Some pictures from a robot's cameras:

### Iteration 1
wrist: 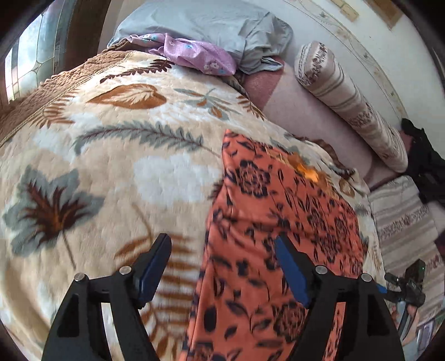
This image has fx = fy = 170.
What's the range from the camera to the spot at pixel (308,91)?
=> 470 mm
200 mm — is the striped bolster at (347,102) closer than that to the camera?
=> Nope

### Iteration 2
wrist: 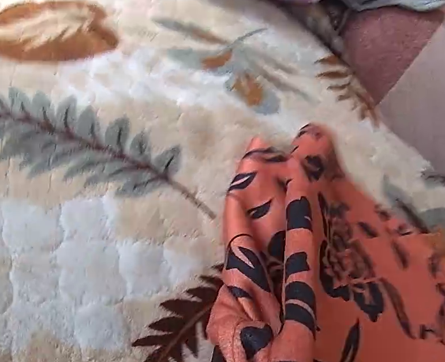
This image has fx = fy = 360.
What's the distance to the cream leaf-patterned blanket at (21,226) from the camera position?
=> 164 mm
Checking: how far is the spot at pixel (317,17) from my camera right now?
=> 424 mm
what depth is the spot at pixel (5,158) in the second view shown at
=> 182 mm
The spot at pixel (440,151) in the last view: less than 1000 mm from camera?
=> Yep

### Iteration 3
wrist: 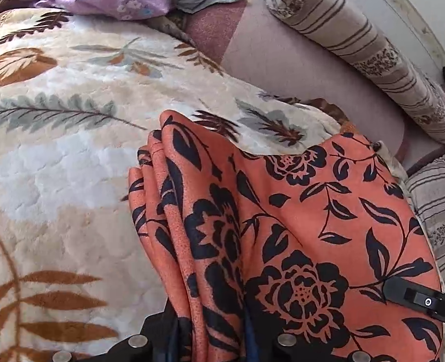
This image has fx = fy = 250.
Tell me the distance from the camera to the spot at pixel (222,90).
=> 423 mm
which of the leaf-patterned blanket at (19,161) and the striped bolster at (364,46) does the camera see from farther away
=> The striped bolster
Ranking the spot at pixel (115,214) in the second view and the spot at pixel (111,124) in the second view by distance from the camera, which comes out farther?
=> The spot at pixel (111,124) in the second view
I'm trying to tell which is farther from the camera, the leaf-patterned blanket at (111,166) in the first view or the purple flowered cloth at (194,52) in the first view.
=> The purple flowered cloth
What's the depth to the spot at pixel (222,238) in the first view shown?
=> 207 mm
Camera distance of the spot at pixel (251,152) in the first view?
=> 313 mm
